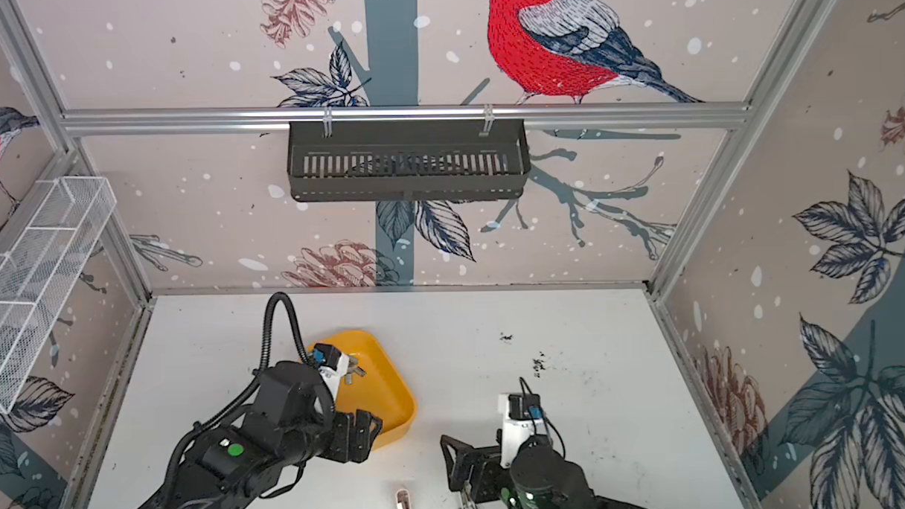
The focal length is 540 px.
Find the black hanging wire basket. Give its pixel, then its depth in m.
(489, 159), 0.952 m
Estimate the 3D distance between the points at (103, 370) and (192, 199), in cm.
41.5
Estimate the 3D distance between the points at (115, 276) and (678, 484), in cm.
119.3
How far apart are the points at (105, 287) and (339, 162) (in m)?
0.579
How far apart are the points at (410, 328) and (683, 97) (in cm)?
65.0
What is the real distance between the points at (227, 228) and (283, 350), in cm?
29.2
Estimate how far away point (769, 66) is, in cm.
87.6
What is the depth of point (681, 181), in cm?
107.0
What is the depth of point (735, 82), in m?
0.912
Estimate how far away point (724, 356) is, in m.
1.027
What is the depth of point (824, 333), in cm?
78.4
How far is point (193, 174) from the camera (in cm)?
106.2
